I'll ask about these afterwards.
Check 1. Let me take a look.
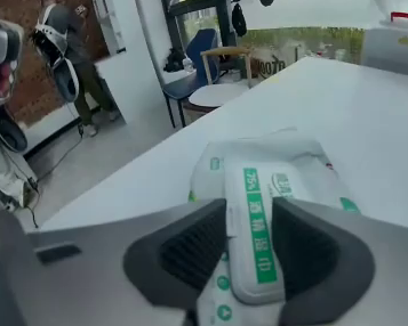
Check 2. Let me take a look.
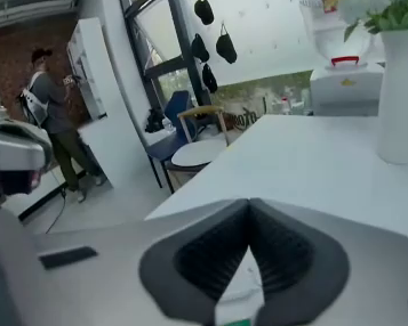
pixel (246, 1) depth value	0.9 m
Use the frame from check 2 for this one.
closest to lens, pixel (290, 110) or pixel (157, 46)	pixel (290, 110)
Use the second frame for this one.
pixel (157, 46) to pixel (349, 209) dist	2.2 m
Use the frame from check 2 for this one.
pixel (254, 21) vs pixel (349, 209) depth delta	0.7 m
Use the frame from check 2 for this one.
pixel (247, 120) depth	1.2 m
